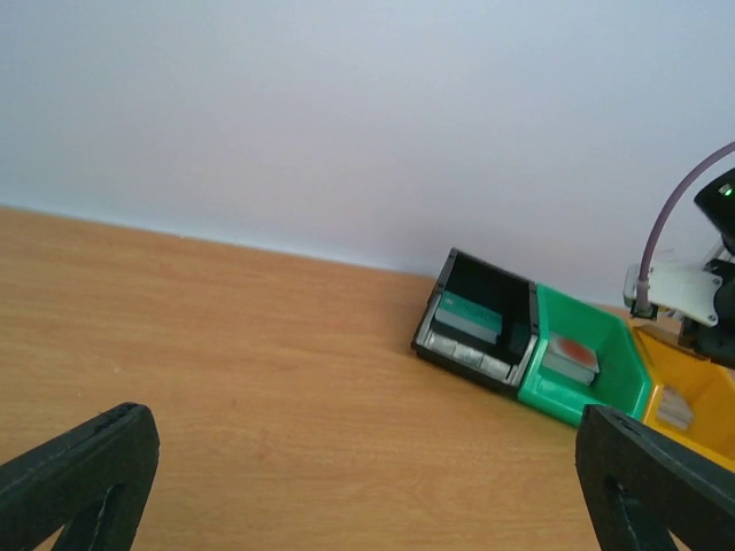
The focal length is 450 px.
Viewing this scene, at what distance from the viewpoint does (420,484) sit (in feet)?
1.19

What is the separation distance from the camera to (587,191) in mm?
701

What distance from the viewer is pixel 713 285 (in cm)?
41.8

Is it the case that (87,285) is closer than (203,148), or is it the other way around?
(87,285)

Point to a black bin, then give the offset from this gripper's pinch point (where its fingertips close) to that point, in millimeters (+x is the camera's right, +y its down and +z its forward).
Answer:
(477,321), offset (146, 31, 487)

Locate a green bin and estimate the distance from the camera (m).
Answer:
(574, 362), 0.552 m

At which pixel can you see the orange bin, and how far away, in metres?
(695, 402), 0.549 metres

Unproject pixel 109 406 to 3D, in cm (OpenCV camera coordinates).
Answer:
(-19.5, 10.4, 34.2)

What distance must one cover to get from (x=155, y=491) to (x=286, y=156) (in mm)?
416

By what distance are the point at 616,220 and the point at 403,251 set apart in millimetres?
366

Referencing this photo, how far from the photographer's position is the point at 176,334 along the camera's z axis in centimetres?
43.0

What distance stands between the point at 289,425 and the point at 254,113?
37.4 cm

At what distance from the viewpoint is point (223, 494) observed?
31.0cm

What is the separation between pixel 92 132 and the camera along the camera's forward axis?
529 millimetres

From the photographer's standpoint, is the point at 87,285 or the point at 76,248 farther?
the point at 76,248

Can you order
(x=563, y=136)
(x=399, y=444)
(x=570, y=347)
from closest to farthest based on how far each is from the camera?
(x=399, y=444) → (x=570, y=347) → (x=563, y=136)

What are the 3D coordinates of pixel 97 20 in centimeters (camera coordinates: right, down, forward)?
(-28.2, -26.7, 47.1)

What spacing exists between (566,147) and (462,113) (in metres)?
0.18

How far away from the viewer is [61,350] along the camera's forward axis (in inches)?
14.70

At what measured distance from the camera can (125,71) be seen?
0.50m
